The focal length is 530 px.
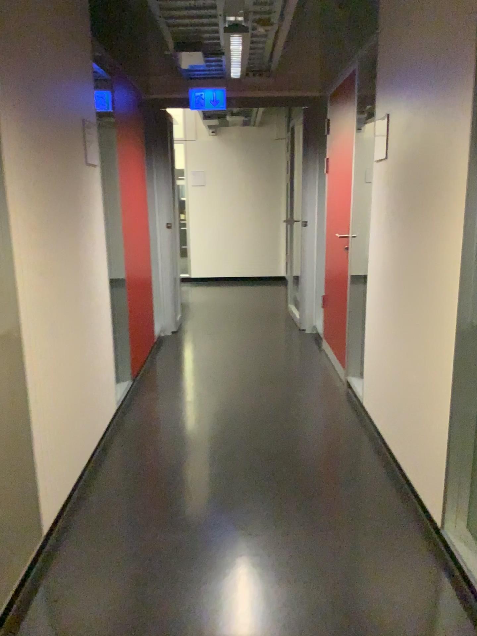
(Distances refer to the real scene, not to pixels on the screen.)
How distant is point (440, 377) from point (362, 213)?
170 cm

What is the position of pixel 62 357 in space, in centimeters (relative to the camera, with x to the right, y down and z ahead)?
(-75, 20, 225)

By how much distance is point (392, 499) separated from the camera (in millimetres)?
2359

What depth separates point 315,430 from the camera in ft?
9.98

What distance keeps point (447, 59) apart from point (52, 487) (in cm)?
215

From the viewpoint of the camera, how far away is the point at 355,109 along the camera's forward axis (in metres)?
3.39

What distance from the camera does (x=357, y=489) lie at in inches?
95.9

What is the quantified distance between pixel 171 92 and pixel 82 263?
275 centimetres

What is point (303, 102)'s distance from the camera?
4.89 m

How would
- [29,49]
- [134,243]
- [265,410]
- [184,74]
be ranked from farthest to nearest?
1. [184,74]
2. [134,243]
3. [265,410]
4. [29,49]

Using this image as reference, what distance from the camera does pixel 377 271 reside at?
2.84 m

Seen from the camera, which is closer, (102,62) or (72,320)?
(72,320)

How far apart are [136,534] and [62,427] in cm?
54

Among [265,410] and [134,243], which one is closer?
[265,410]

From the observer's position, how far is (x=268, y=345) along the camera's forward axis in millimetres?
4828

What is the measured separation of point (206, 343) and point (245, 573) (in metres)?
3.08

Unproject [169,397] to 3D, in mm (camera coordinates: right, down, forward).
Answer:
(-468, 590, 3602)

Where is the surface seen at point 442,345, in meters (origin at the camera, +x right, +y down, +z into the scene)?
(0.72, 0.12, 1.87)

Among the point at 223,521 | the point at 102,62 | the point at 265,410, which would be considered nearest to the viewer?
the point at 223,521

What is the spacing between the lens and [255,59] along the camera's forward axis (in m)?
3.88

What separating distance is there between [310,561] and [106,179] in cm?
238

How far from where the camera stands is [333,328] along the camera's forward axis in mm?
3846

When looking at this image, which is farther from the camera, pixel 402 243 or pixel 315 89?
pixel 315 89
